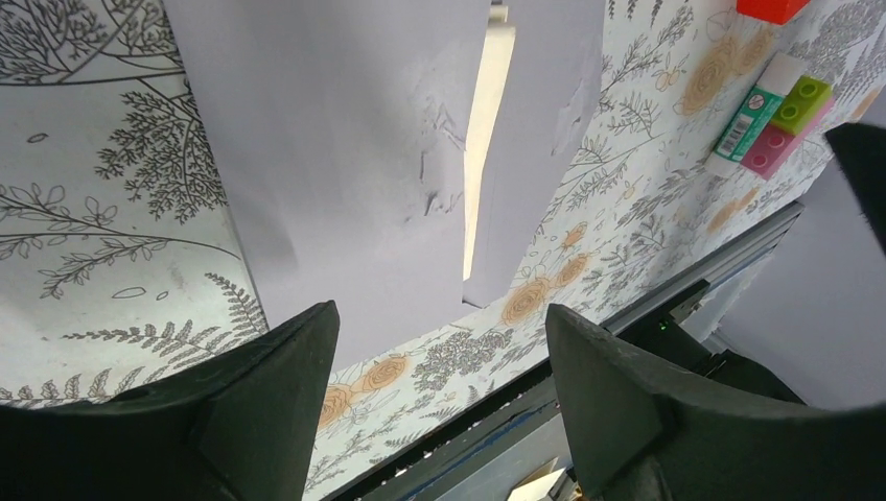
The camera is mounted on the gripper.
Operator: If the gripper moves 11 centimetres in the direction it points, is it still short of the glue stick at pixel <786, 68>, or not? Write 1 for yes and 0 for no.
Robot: 1
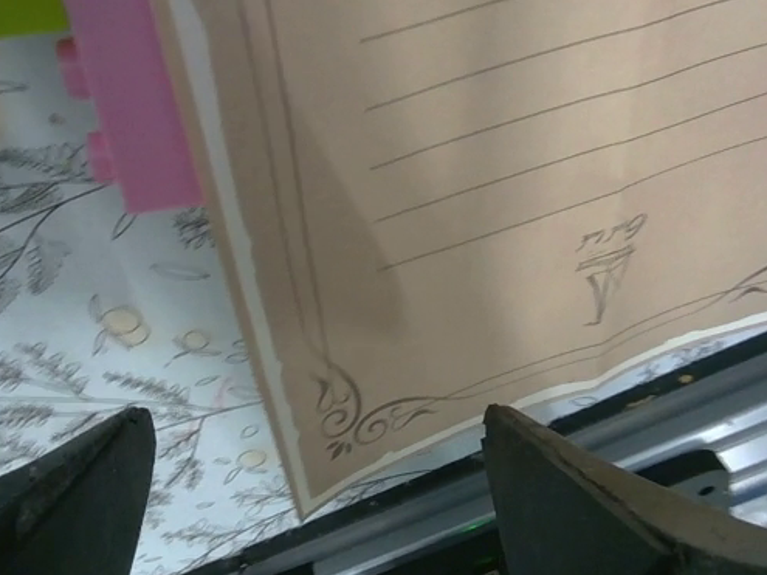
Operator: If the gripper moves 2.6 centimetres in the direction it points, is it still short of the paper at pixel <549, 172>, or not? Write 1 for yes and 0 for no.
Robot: 1
